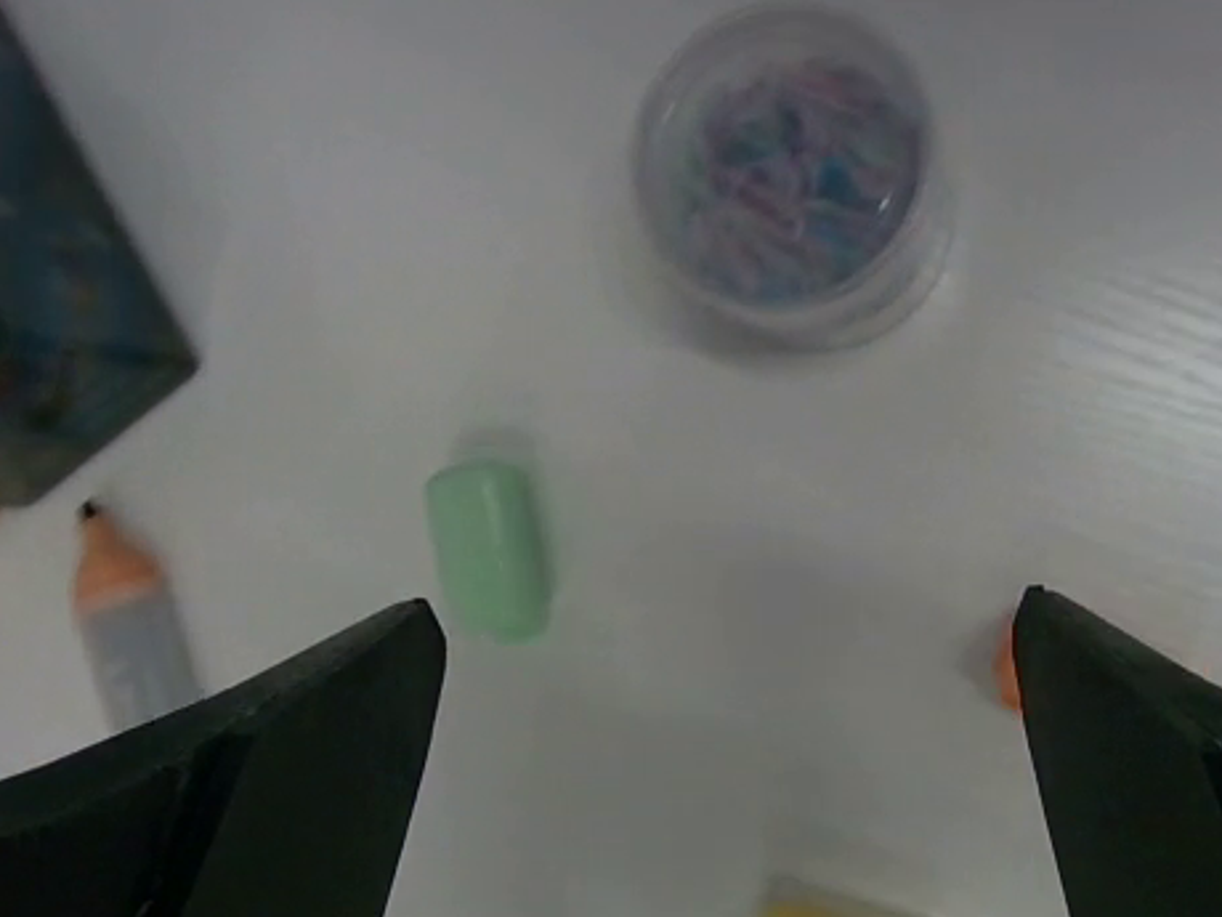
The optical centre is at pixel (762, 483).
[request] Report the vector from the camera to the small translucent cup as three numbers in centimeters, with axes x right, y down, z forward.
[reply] (0.5, -6.0, 20.1)
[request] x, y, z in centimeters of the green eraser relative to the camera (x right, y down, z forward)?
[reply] (-6.4, 1.5, 24.9)
